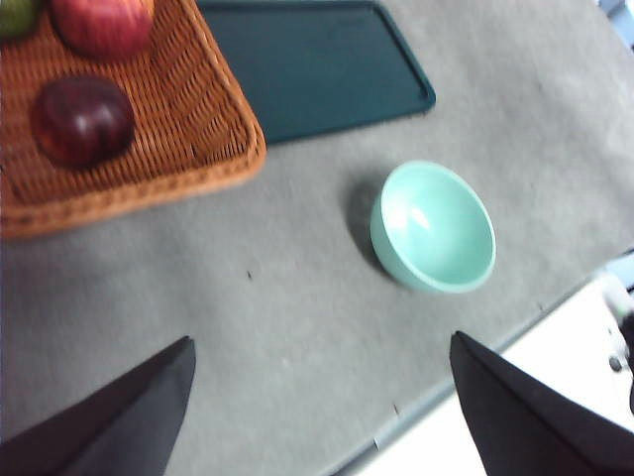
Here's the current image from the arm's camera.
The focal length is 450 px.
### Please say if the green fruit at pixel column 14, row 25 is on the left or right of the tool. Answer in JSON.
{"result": "left"}

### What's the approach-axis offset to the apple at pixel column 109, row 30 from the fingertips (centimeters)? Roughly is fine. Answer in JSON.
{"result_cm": 24}

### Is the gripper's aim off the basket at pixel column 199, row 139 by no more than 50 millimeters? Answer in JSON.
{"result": false}

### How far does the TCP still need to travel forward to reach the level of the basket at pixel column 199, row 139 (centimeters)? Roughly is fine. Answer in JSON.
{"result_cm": 27}

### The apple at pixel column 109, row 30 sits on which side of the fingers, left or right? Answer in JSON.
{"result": "left"}

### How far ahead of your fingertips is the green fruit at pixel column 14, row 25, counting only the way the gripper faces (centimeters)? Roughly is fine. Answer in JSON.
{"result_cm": 23}

